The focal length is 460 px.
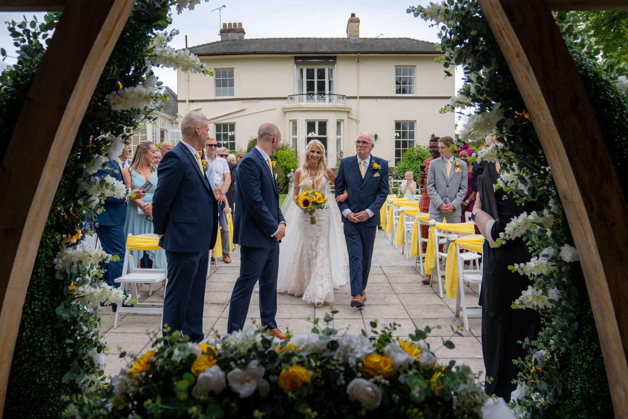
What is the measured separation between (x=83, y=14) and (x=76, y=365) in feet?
5.46

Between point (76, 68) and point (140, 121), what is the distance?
71cm

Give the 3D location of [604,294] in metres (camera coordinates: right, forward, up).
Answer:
(1.18, 1.88, -0.34)

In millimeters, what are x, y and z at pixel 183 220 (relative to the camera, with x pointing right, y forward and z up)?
(-1086, 3865, -88)

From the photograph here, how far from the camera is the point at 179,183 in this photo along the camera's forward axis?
12.6 feet

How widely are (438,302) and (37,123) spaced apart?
205 inches

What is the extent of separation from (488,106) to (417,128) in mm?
25181

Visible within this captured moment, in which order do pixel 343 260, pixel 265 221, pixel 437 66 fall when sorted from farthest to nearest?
pixel 437 66
pixel 343 260
pixel 265 221

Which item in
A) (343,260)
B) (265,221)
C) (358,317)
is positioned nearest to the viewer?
(265,221)

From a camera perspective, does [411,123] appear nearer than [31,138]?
No

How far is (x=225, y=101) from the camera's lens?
26.8m

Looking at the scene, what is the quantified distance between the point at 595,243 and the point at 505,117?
74 centimetres

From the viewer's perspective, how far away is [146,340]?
4.64 metres

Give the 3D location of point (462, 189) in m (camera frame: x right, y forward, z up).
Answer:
(2.29, 7.17, 0.31)

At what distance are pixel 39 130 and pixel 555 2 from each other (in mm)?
2201

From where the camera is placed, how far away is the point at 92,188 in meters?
2.39

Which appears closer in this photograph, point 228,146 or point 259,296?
point 259,296

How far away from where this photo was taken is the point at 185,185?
3.87m

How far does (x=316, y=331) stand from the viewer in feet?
5.74

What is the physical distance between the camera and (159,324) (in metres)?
5.19

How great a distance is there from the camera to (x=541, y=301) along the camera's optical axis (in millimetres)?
2412

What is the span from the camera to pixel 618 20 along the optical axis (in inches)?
332

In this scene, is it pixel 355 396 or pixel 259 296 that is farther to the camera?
pixel 259 296
